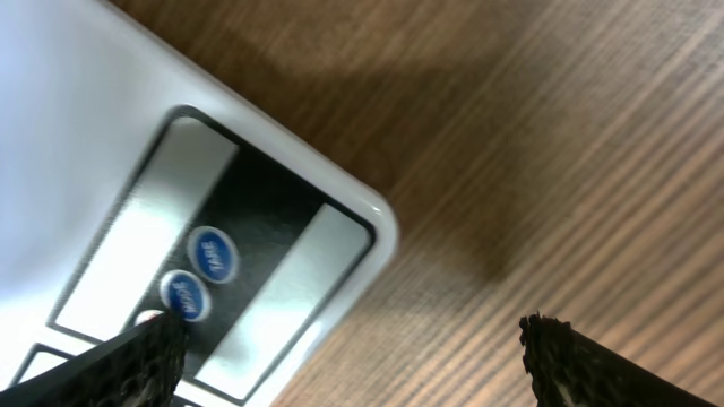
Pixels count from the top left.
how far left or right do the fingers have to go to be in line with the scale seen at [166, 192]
Left 4cm
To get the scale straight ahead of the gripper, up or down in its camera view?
Up
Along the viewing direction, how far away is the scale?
8cm
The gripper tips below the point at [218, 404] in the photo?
No
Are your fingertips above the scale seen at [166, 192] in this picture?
No
